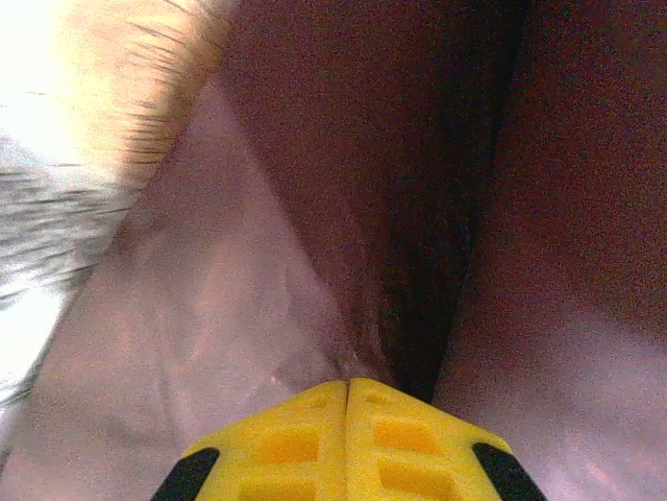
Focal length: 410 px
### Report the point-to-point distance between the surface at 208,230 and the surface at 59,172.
1.4 inches

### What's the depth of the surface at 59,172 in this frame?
2.9 inches

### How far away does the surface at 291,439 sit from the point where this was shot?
2.9 inches

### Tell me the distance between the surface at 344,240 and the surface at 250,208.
1.7 inches

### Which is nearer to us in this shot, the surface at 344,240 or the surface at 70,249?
The surface at 70,249

